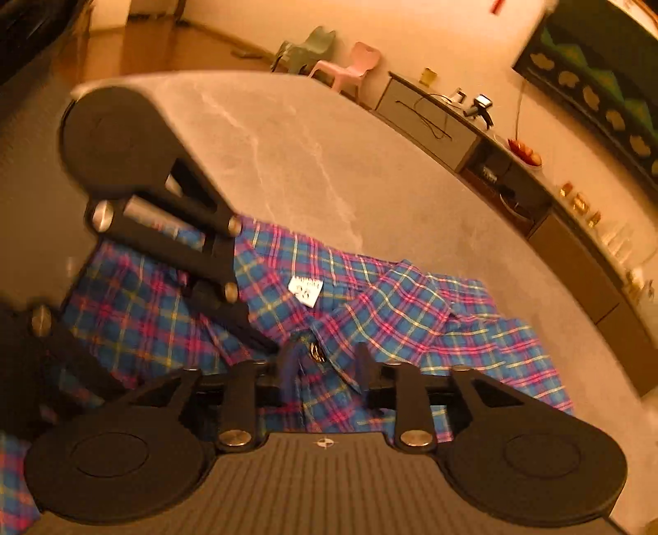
depth from camera for point x=252, y=289
(Unit: inches)

9.1

depth from camera for point x=261, y=131
(Unit: inches)

16.1

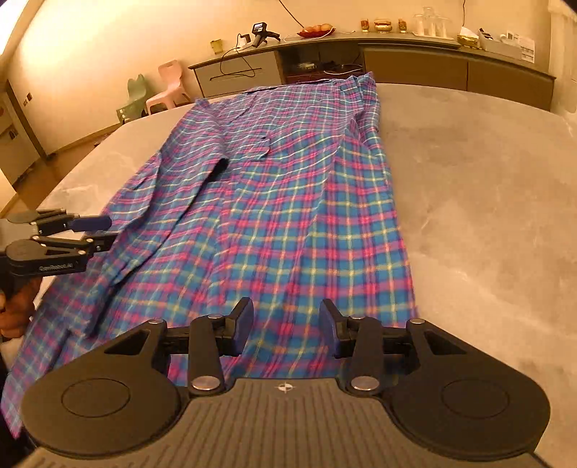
depth from camera for point x=189, y=277
(Unit: inches)

7.9

depth from camera for point x=307, y=363
(Unit: inches)

5.0

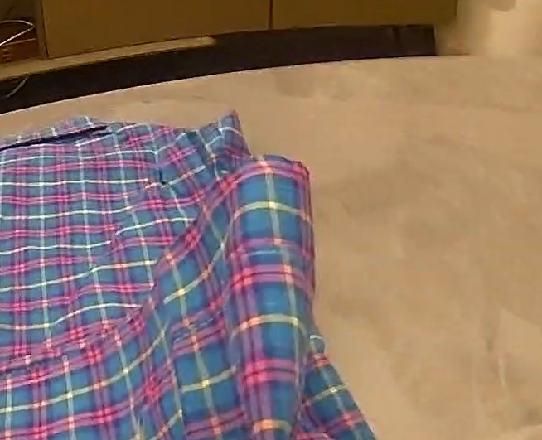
depth from camera for point x=115, y=374
(Unit: inches)

9.7

depth from camera for point x=396, y=359
(Unit: inches)

10.8

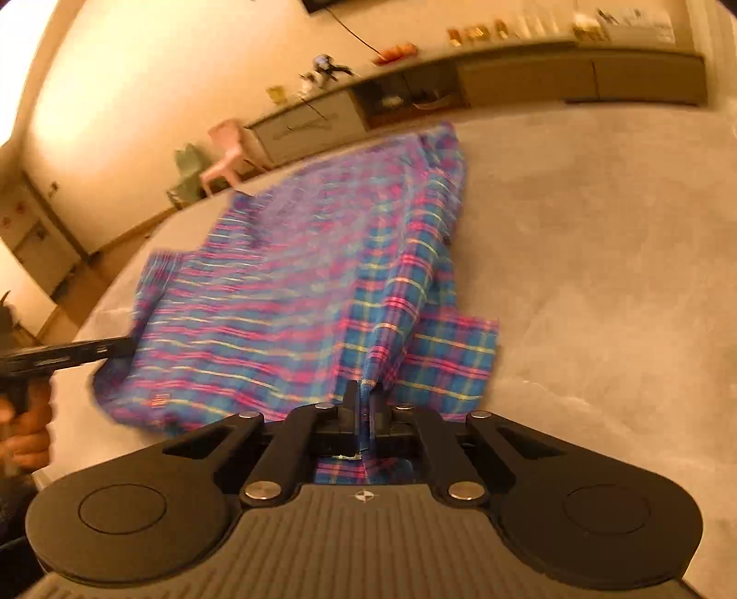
depth from camera for point x=134, y=458
(Unit: inches)

2.2

depth from camera for point x=637, y=134
(Unit: inches)

10.5

